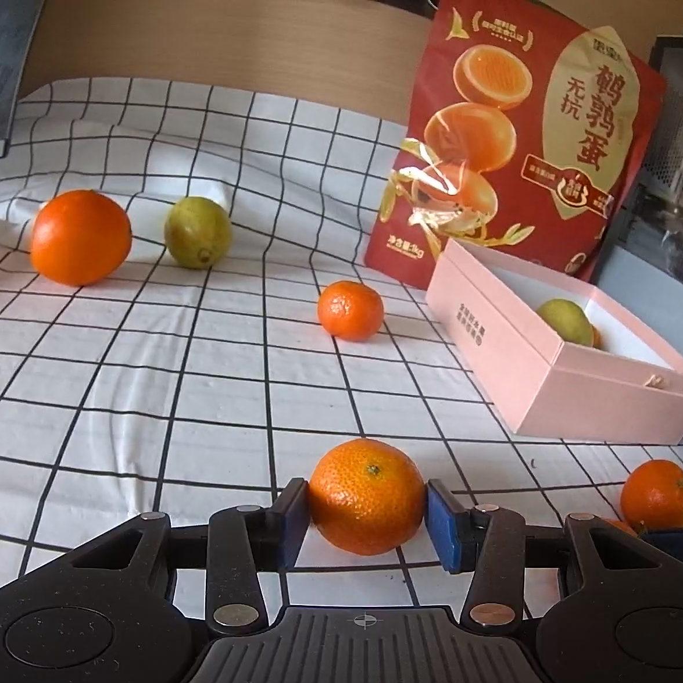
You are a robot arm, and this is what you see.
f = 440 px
If x increases rightward in the image, is the image x of the green fruit @ (199, 232) minus the image x of the mandarin @ (367, 494) negative or positive?
(A) positive
(B) negative
B
Would shoving the pink box @ (635, 392) rightward bring it closer to the middle of the picture?
(A) no
(B) yes
A
Which direction, right or left in the image, do you nudge the mandarin @ (367, 494) to move it farther from the green fruit @ (199, 232)?
(A) left
(B) right
B
If rows were numbered upward starting from the bottom edge, which of the green fruit @ (199, 232) or the mandarin @ (367, 494) would be in a higher-numbered row?
(A) the green fruit
(B) the mandarin
A
